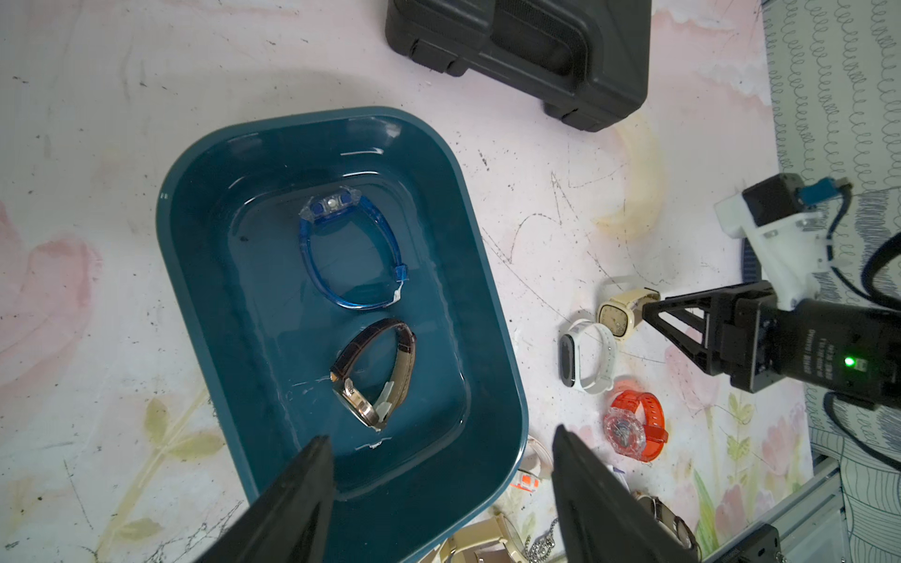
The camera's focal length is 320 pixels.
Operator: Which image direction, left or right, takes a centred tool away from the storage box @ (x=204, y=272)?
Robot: right
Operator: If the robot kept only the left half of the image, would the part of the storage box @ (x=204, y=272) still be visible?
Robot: yes
